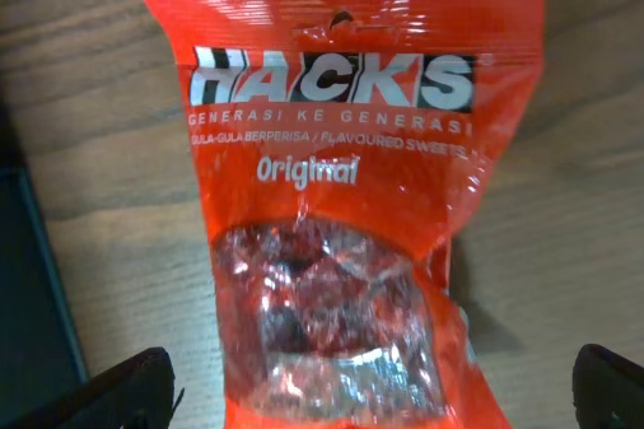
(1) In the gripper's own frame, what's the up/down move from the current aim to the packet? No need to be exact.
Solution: Up 4 centimeters.
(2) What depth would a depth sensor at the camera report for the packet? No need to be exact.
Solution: 11 centimeters.
